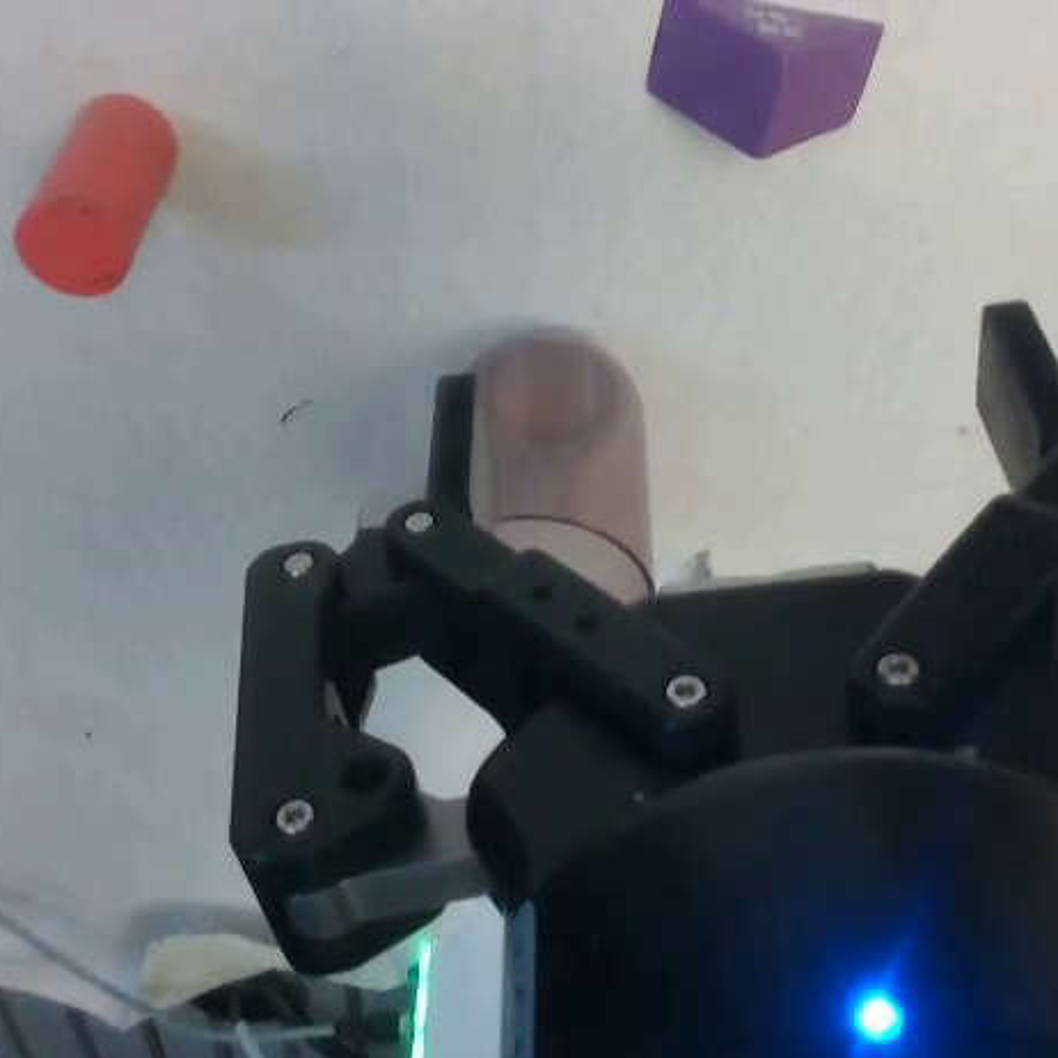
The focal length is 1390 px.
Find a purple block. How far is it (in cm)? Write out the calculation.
Position in the image: (772, 79)
Opposite edges: (651, 59), (860, 97)
Size in pixels = sqrt((860 - 651)^2 + (97 - 59)^2) = 212 px
Real size: about 5.7 cm
Distance from the camera = focal length * real size / size in pixels = 1390 * 5.7 / 212 = 37.4 cm
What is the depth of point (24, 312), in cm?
45.0
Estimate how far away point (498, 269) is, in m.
0.427
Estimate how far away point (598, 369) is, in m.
0.444
